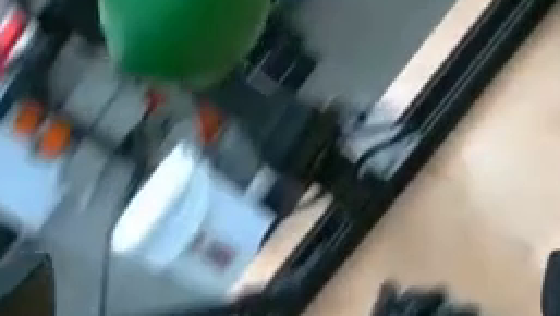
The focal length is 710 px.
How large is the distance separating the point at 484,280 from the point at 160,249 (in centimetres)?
198.6

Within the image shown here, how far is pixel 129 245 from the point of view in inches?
96.54

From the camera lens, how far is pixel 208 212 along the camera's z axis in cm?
246.6

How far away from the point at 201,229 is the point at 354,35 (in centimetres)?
153.5

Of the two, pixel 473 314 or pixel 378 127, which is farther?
pixel 378 127

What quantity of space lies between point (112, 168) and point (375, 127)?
207.5cm

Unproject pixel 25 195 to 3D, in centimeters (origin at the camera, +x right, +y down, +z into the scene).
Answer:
(-192.0, 27.8, 516.3)

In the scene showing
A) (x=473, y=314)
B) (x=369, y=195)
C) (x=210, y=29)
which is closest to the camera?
(x=210, y=29)

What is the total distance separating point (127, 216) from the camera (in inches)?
101.86

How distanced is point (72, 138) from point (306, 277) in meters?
2.045

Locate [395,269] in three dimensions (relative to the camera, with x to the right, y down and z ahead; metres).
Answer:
(0.107, 0.104, 0.672)

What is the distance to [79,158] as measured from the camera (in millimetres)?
2641

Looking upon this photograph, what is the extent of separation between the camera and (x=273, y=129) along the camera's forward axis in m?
0.694

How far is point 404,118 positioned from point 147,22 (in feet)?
1.729

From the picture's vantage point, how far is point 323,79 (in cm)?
356.2

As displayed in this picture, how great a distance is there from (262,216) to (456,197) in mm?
2007

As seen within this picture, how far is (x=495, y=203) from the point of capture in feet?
2.002

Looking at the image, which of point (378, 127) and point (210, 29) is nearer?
point (210, 29)

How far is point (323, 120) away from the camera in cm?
70.8

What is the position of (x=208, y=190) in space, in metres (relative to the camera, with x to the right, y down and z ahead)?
(-0.258, 0.115, 2.482)

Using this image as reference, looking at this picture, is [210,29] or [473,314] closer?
[210,29]

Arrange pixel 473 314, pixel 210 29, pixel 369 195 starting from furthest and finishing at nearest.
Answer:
pixel 369 195, pixel 473 314, pixel 210 29

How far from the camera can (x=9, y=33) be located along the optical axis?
9.759 ft
